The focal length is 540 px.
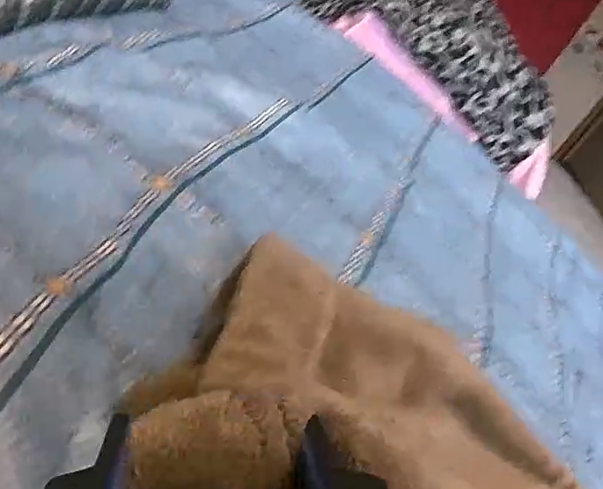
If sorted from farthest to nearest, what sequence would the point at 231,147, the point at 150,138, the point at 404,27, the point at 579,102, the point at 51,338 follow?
the point at 579,102, the point at 404,27, the point at 231,147, the point at 150,138, the point at 51,338

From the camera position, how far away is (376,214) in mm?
475

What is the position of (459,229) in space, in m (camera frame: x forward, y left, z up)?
(0.602, -0.181, 0.019)

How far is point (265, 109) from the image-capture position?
469 millimetres

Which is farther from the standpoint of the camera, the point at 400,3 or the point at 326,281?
the point at 400,3

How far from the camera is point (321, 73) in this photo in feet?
2.148

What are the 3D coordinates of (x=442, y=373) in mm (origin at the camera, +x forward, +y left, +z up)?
(267, -74, -64)

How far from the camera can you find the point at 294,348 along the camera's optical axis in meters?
0.200

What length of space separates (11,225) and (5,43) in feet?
0.573

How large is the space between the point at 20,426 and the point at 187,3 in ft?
1.848

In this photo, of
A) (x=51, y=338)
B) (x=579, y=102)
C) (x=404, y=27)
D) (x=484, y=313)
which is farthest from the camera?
(x=579, y=102)

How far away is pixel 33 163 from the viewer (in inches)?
10.23

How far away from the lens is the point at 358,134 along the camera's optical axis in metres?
0.597

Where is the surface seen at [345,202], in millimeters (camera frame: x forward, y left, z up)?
(452, -37, 35)

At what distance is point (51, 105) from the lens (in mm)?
300

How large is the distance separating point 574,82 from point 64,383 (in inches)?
172.75

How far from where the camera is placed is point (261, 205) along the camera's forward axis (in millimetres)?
371

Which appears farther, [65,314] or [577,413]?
[577,413]

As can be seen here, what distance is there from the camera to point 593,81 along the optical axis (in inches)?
145.68

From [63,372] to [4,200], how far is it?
10.1cm

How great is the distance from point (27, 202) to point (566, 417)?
50.4 centimetres

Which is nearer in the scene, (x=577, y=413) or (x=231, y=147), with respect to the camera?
(x=231, y=147)

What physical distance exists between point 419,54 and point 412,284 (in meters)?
0.809
